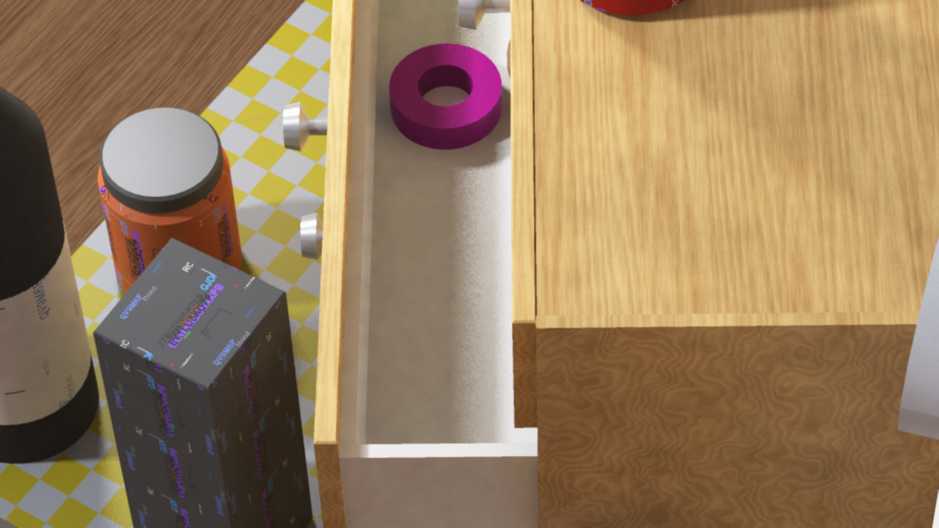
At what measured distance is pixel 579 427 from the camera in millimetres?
1487

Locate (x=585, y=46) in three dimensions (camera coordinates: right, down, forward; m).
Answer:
(0.059, -0.110, 1.530)

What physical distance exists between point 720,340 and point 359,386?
0.233 meters

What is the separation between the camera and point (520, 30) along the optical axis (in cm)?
155.0

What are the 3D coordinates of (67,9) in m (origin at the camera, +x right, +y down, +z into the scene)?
(-0.388, -0.246, 2.919)

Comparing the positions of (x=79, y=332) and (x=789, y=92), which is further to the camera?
(x=79, y=332)

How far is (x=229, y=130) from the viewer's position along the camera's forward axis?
1.905 metres

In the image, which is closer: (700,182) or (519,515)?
(700,182)

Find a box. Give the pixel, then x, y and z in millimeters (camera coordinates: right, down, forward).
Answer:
[205, 397], at (-134, 68, 1528)

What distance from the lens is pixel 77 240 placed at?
2744 millimetres

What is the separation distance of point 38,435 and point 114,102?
114.0 centimetres

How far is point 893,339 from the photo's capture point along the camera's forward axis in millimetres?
1428

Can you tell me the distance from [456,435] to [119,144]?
0.287 m

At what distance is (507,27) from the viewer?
1.804 meters

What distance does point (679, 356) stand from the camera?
56.66 inches

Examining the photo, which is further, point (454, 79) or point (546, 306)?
point (454, 79)

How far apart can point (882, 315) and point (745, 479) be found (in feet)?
0.468

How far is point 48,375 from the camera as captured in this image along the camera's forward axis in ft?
5.578
